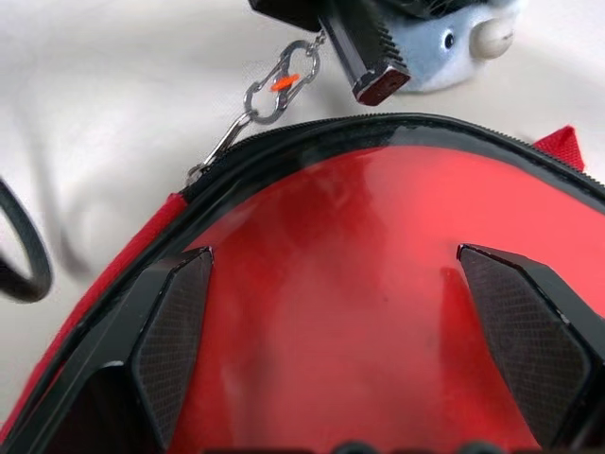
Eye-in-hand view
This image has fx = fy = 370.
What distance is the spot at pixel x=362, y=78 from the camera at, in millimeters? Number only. 120
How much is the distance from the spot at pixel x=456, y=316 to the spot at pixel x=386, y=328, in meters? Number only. 0.020
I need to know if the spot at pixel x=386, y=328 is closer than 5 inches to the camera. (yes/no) yes
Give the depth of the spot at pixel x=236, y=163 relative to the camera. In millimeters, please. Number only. 114
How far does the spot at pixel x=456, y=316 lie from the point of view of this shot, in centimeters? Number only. 10.1
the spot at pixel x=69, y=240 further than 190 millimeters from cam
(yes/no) no
